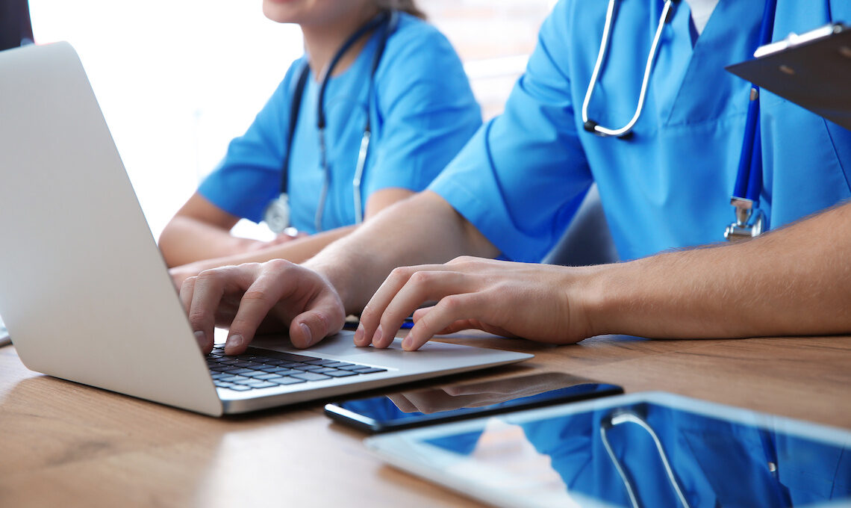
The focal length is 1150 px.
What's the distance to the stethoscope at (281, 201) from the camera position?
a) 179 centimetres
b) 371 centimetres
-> a
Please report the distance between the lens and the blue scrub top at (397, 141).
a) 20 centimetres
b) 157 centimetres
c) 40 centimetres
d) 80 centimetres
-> b
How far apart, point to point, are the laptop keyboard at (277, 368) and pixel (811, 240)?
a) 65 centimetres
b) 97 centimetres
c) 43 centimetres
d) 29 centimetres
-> c
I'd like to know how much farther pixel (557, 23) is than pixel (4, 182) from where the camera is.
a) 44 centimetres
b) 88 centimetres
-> a
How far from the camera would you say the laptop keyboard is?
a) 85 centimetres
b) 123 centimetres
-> a
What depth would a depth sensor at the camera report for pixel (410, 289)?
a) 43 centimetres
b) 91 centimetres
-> b
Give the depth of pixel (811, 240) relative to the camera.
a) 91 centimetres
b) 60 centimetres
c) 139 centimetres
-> a
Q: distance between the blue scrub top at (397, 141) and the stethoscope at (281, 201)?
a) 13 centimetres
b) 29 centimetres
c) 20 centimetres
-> b
